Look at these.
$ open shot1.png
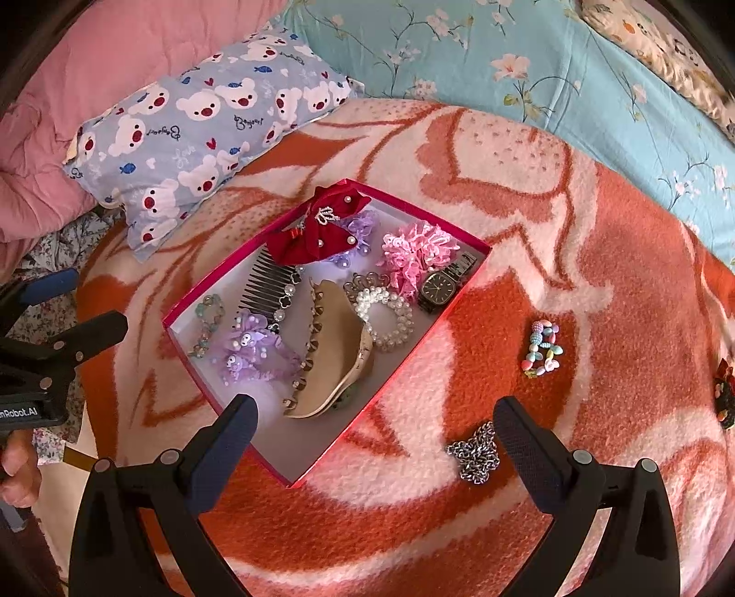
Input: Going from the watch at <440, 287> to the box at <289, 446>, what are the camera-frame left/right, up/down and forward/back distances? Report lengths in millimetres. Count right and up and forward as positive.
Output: -124, -126, -51
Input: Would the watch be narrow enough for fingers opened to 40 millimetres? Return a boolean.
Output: True
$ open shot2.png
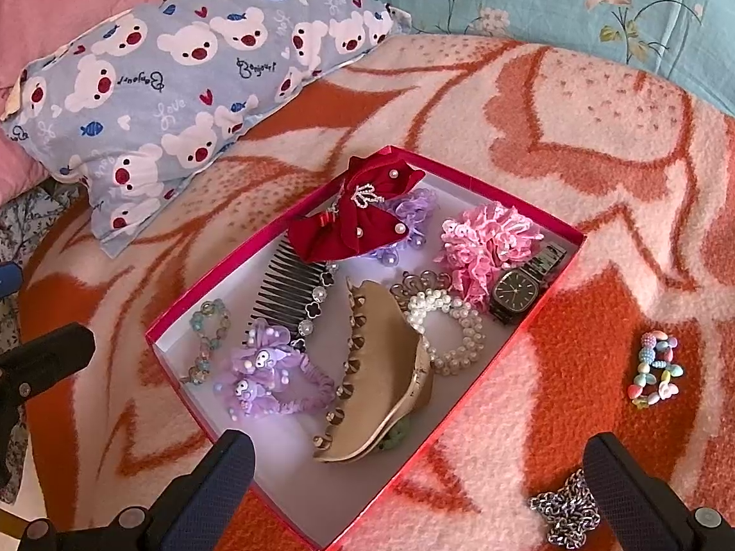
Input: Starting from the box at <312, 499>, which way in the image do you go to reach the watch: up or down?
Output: up
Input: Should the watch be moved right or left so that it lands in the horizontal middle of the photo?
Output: left
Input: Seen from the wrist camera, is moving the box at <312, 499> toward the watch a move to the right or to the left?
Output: right
